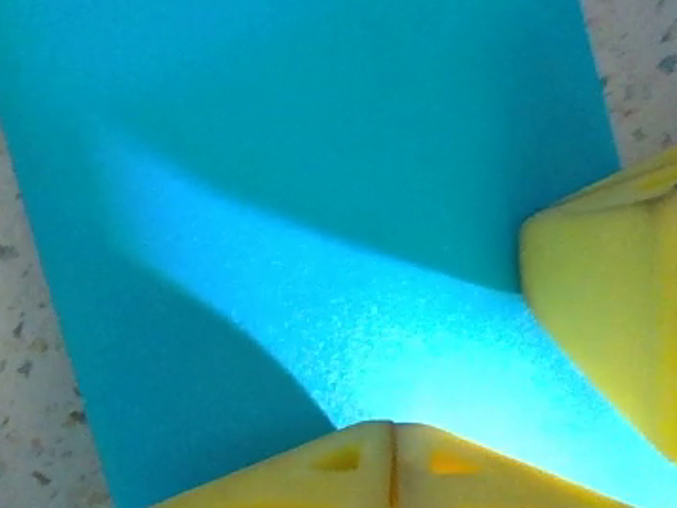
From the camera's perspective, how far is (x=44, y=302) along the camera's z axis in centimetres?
10.0

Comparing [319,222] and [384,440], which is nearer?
[384,440]

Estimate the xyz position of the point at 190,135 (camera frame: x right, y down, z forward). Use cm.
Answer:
(-2.0, -1.6, 9.9)

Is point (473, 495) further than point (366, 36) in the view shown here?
No

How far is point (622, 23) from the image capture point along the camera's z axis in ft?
0.408

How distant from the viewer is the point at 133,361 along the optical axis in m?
0.098

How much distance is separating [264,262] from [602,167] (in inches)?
2.38

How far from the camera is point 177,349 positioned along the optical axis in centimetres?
9.9

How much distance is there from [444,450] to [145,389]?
4.0cm

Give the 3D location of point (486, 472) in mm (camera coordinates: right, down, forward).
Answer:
(15, 23, 78)

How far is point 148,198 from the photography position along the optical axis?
97 millimetres

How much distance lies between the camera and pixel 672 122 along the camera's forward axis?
0.128 m

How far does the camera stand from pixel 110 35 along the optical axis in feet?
0.313

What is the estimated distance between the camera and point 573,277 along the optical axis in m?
0.102

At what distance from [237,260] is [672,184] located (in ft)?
0.186

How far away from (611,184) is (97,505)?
0.087 meters

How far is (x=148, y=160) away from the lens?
0.097 meters

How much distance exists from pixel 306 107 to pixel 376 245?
0.022 meters

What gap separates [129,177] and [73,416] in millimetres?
33

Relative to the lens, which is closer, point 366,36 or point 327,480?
point 327,480

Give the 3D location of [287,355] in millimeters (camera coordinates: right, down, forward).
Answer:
(-7, 14, 104)
